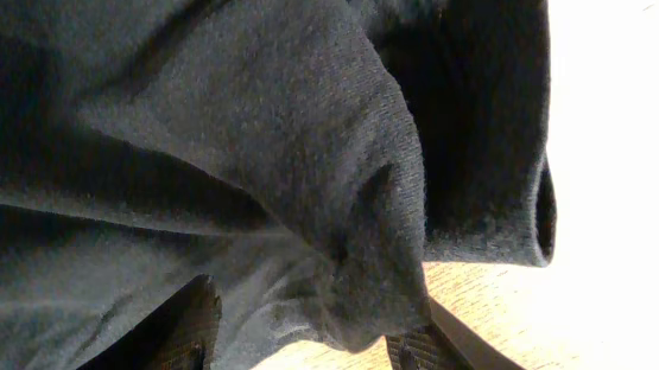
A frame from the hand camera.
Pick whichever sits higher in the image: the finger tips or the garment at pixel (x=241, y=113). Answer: the garment at pixel (x=241, y=113)
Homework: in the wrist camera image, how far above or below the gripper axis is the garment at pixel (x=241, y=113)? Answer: up 0.039 metres
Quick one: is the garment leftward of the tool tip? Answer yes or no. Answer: yes
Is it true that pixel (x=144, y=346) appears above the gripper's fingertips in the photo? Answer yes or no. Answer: no
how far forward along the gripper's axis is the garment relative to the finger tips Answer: 0.026 metres
